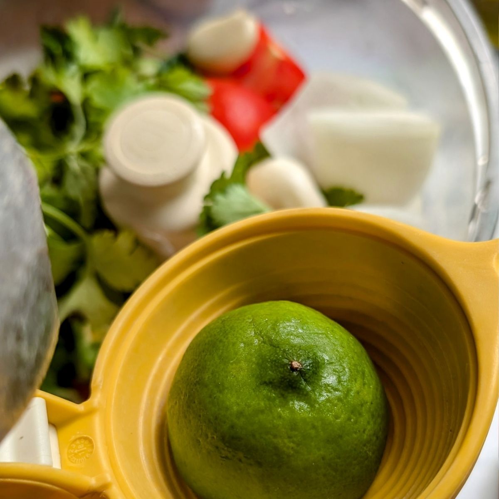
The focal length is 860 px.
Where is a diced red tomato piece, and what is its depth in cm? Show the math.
Position in the image: (270, 72)
Edges: (255, 47), (287, 99)
Size in pixels = √((287 − 255)² + (99 − 47)²) = 61 px
Real size ≈ 2.0 cm
Distance from the camera = focal length × real size ÷ size in pixels = 860 × 2.0 ÷ 61 = 28.2 cm
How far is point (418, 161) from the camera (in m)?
0.229
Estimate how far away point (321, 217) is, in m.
0.168
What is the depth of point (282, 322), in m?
0.156
